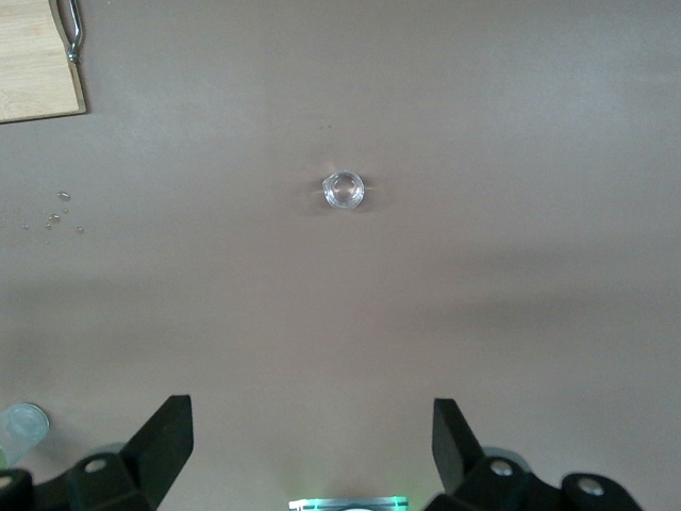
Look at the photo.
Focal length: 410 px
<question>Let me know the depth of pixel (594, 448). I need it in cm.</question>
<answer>65.1 cm</answer>
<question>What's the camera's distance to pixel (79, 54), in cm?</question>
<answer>52.5 cm</answer>
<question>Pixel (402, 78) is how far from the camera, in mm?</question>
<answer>530 mm</answer>
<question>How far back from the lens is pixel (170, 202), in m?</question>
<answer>0.567 m</answer>
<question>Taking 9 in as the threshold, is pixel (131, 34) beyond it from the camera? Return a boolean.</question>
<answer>true</answer>
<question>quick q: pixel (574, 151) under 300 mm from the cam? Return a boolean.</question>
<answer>false</answer>
